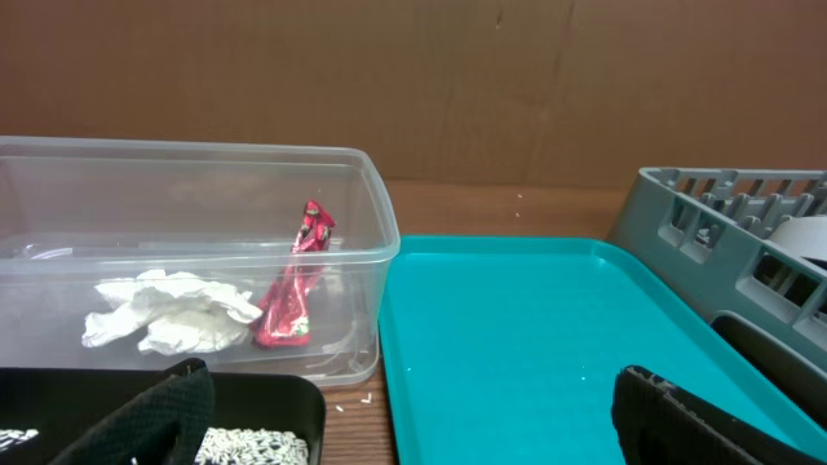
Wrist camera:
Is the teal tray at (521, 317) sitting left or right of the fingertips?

right

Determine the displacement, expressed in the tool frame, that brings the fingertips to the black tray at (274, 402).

left 8.2 cm, then down 12.6 cm, then forward 10.7 cm

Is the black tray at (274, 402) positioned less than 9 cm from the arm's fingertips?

no

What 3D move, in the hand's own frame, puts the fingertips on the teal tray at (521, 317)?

right 9.7 cm, then down 16.5 cm, then forward 24.0 cm

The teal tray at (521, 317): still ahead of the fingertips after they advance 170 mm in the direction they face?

yes

